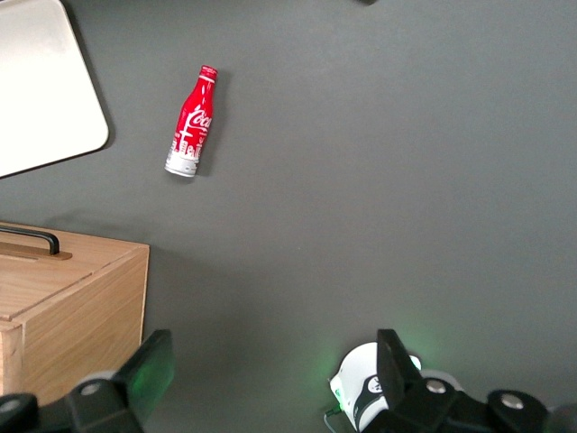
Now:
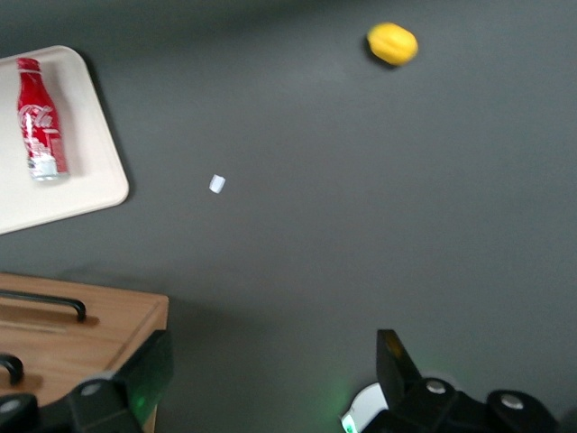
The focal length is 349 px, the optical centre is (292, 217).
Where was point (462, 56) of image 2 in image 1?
out of view
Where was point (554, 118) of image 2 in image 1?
[553, 49]
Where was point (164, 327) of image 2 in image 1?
[146, 276]
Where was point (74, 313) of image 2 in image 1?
[48, 247]
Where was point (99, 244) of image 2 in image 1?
[82, 191]
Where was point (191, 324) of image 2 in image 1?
[174, 274]
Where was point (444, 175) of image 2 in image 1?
[432, 115]
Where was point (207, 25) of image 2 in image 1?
out of view
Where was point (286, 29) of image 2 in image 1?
out of view
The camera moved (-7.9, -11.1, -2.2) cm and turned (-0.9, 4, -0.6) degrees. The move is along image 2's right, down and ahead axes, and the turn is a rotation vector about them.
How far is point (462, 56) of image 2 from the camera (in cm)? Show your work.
In image 1: out of view, so can't triangulate
Estimated depth ≈ 61.5 cm
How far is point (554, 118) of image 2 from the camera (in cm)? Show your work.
In image 1: (553, 49)
Lens distortion: small
With the camera's turn undone = (553, 49) rotated by (0.9, -4, 0.6) degrees = (520, 53)
Shift in y = 53 − 118 = -65 px
Pixels from centre = 53 − 217 = -164 px
Depth = (focal length × move down − pixels from centre × move ahead) ÷ shift = (349 × (-11.1) − (-164) × (-2.2)) ÷ (-65) = (-3873.9 − 360.8) ÷ (-65) = -4234.7 ÷ (-65) = 65.1 cm
